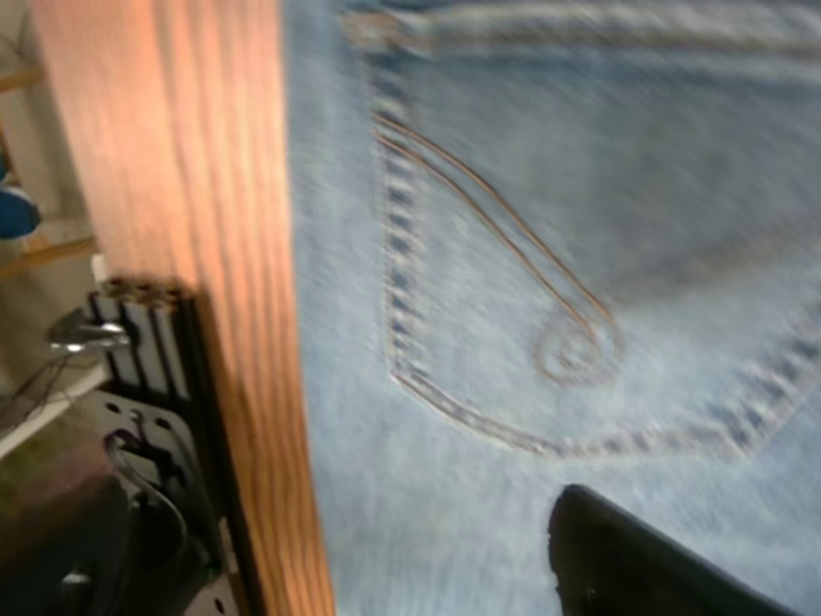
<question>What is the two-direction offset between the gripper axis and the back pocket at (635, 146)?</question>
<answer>Right by 0.084 metres; up by 0.045 metres.</answer>
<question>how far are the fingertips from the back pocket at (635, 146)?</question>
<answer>0.132 metres.</answer>
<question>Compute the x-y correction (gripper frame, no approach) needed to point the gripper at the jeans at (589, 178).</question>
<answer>Right by 0.075 metres; up by 0.034 metres.</answer>
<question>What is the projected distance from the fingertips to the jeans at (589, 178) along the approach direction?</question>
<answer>0.097 metres.</answer>
